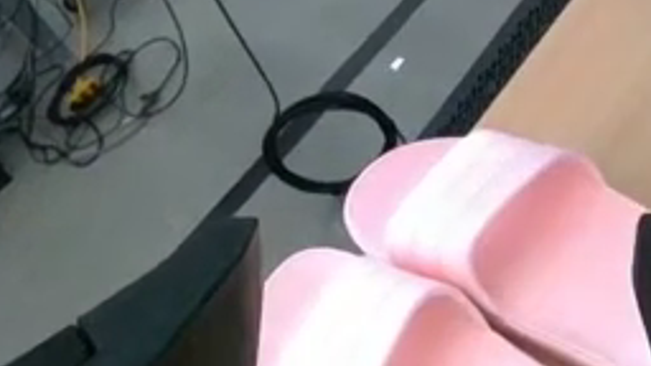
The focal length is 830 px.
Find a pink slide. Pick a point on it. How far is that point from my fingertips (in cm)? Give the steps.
Where the fingertips would meet: at (444, 244), depth ≈ 11.0 cm
Pink slide: at (489, 209), depth ≈ 40.4 cm
Forward = object depth − fingertip depth = 40.4 − 11.0 = 29.4 cm
Right of the fingertips ≈ 4.9 cm
Down from the fingertips ≈ 3.5 cm
Distance = √(forward² + right² + down²) = √(29.4² + 4.9² + 3.5²) = 30.0 cm
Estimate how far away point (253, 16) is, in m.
2.486
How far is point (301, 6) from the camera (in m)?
2.426
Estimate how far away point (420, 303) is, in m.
0.376
